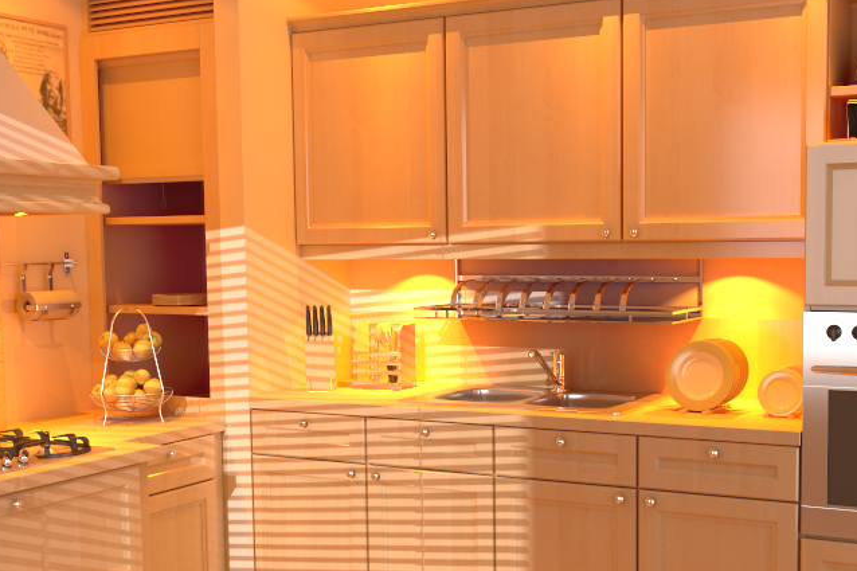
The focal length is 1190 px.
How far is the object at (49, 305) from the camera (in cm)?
394.8
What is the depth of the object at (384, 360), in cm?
415.7
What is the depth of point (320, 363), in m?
4.052
